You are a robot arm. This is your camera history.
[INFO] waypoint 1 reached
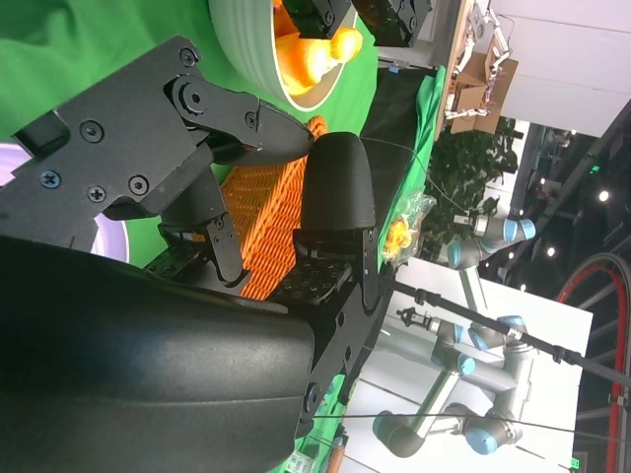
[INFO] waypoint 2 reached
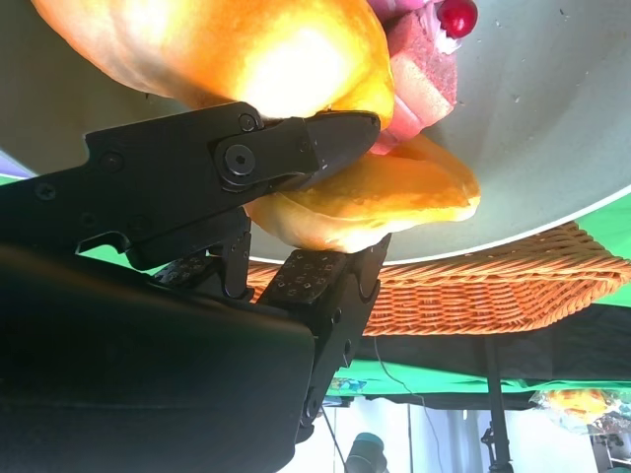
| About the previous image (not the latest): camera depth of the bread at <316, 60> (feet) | 1.3 |
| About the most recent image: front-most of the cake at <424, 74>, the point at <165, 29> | point at <165, 29> |
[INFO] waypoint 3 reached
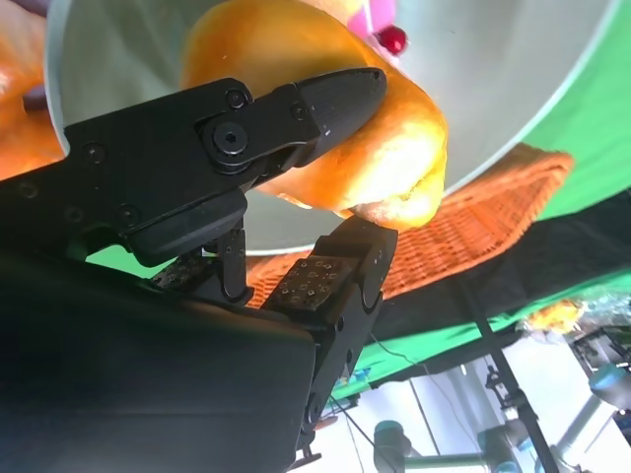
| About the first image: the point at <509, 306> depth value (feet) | 6.5 |
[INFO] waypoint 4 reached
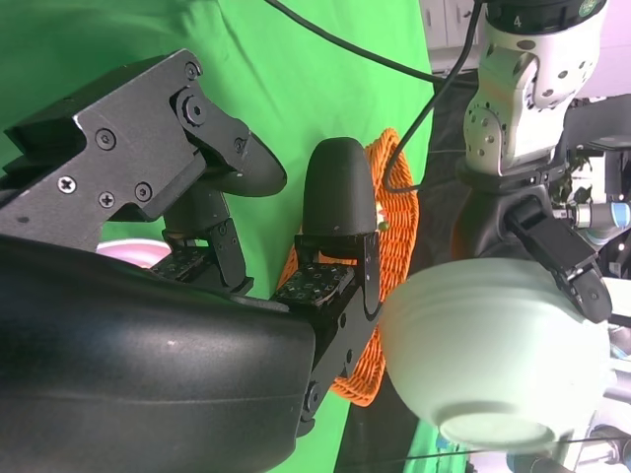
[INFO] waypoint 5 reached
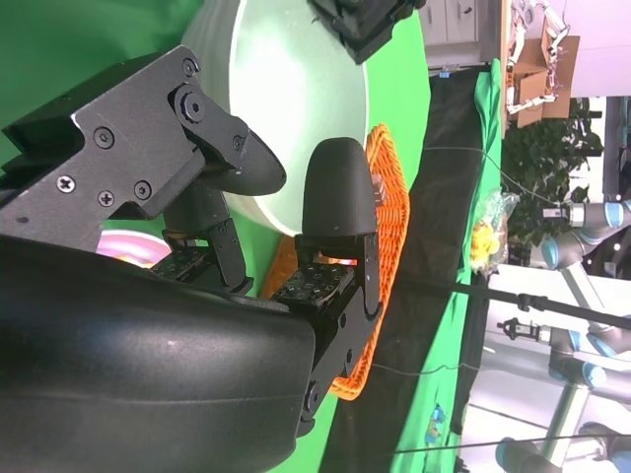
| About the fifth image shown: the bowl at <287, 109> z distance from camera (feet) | 1.1 |
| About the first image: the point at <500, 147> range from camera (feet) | 14.7 |
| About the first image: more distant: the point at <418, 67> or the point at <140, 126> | point at <418, 67> |
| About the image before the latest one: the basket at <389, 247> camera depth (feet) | 1.8 |
